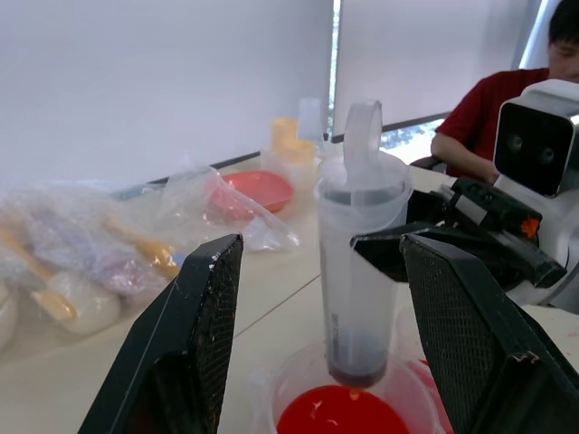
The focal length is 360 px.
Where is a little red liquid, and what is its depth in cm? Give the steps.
Position in the image: (330, 409)
Edges: (286, 410), (392, 410)
Size in pixels = 392 - 286 = 106 px
Physical size: about 6.7 cm
Distance = focal length * physical size / size in pixels = 360 * 6.7 / 106 = 22.8 cm
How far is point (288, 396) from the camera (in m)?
0.232
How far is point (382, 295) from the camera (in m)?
0.175
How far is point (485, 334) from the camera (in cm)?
6.2
